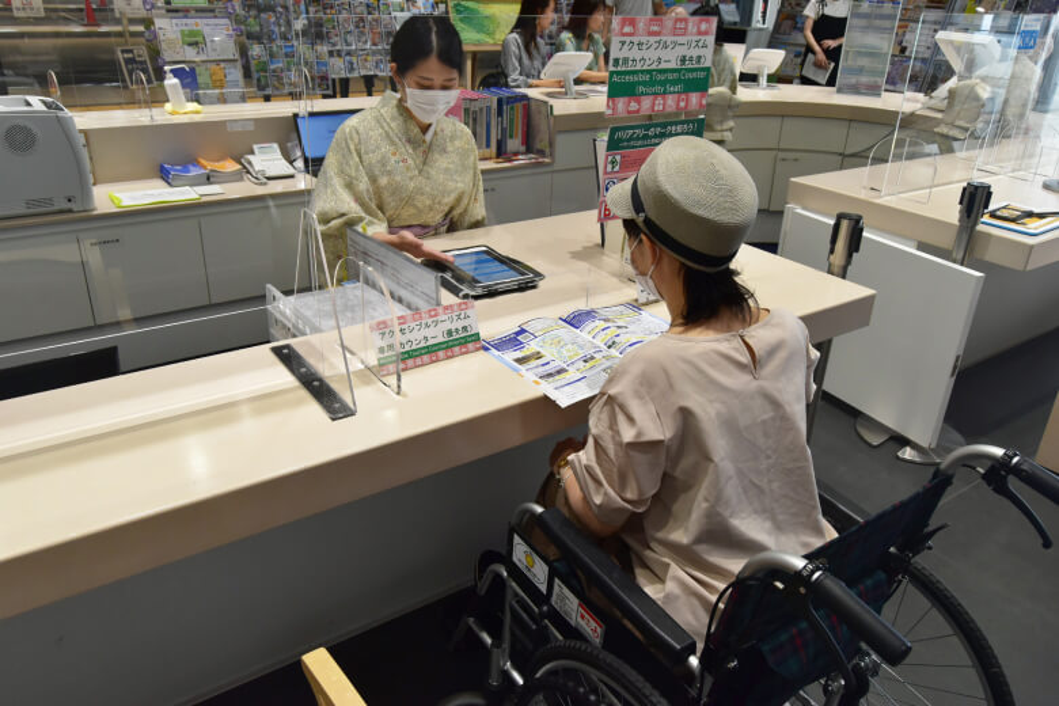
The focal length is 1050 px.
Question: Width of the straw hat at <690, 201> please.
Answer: Something like 0.19 m.

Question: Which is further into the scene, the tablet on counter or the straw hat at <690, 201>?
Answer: the tablet on counter

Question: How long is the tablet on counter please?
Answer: It measures roughly 0.28 m.

